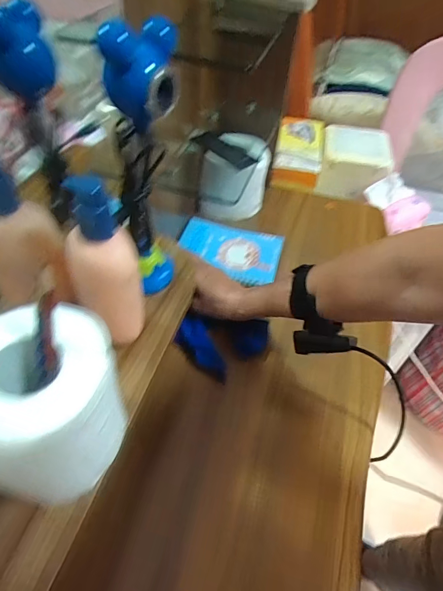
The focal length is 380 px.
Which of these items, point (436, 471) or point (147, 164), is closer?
point (147, 164)

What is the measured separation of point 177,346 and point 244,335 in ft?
0.311

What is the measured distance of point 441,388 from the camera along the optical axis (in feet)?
3.568

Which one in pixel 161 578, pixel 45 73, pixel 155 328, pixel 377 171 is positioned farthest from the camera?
pixel 377 171

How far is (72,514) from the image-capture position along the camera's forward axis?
11.24 inches

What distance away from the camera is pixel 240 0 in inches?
20.45

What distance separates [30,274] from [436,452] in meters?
1.268

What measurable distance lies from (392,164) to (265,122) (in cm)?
30.2

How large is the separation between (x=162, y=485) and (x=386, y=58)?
184.5cm

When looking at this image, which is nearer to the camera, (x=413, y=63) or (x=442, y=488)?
(x=413, y=63)

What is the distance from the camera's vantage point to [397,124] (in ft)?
3.348

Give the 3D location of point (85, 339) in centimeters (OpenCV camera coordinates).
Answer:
(-9.2, 3.0, 25.7)

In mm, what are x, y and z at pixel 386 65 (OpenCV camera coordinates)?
(682, -947, 1568)

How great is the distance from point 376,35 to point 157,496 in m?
2.024

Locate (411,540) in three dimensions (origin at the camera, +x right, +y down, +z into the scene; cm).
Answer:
(38.3, 49.4, 76.7)

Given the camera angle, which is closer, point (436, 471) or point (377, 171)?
point (377, 171)

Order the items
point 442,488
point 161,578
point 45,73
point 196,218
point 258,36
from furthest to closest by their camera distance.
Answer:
1. point 442,488
2. point 196,218
3. point 258,36
4. point 161,578
5. point 45,73

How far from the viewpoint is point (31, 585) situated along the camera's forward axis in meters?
0.259

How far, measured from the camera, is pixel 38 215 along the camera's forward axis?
0.329 meters

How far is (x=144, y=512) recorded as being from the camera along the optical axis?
49.8 cm

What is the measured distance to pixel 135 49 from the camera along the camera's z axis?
0.264 meters

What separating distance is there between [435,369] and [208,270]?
2.866 ft

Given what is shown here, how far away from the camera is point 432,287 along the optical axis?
326mm
